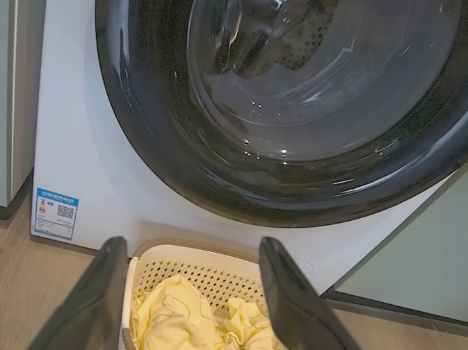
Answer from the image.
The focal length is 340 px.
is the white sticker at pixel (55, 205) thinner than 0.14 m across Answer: Yep
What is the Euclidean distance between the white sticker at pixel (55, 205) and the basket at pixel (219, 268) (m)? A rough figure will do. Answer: 0.30 m
